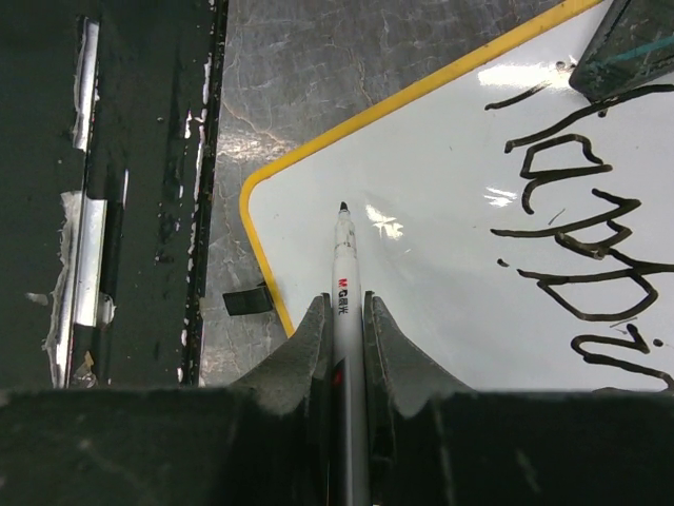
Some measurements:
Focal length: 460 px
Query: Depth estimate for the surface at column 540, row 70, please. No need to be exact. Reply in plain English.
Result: The surface at column 540, row 70 sits about 16 centimeters away.
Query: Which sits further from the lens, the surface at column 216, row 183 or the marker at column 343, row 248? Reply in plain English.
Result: It would be the surface at column 216, row 183.
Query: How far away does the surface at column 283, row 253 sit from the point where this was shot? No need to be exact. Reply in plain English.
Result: About 24 centimeters.
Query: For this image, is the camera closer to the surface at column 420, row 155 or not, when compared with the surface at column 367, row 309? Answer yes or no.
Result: No
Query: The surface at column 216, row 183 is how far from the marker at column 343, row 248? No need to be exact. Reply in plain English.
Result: About 13 centimeters, straight-line.
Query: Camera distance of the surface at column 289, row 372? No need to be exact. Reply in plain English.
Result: I'd estimate 8 centimeters.
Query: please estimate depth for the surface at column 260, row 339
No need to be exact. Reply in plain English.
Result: 27 centimeters.
